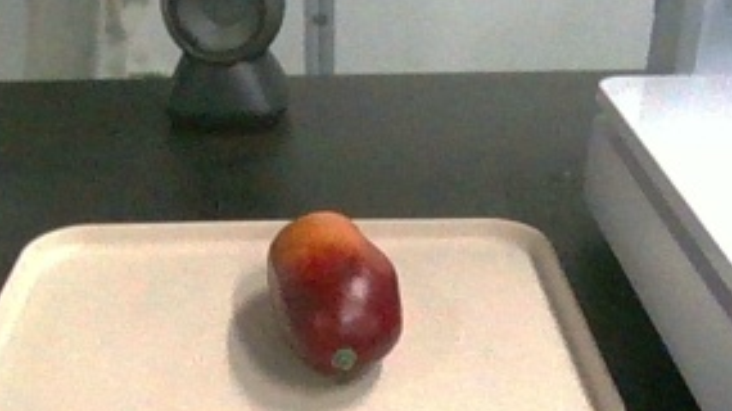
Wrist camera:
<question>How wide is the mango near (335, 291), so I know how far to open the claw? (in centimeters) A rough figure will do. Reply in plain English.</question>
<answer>The estimated width of the mango near (335, 291) is 6 cm.</answer>
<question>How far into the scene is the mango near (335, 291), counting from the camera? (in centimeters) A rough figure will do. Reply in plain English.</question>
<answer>The z-distance from the camera to the mango near (335, 291) is 47 cm.</answer>
